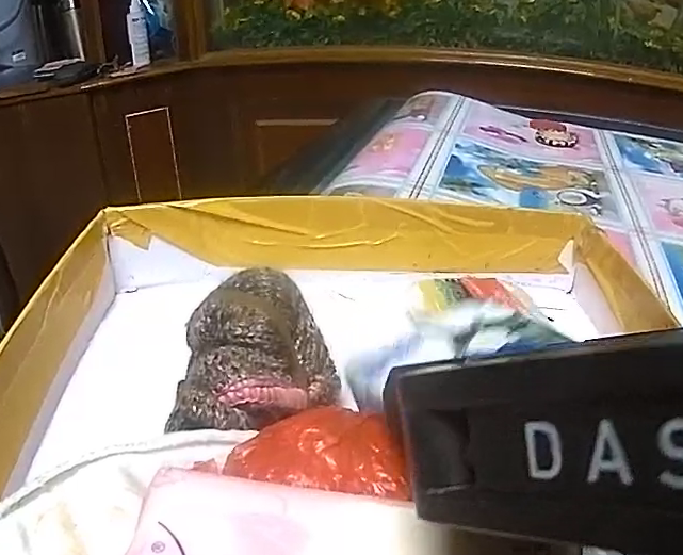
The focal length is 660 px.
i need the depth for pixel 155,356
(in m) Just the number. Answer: 0.264
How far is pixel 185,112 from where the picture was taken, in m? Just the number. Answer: 1.488
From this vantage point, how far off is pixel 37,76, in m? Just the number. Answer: 1.385
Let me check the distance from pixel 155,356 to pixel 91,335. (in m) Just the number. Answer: 0.035
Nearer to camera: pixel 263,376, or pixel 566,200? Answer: pixel 263,376
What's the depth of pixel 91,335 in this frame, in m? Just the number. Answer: 0.274
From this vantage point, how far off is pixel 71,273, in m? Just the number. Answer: 0.258
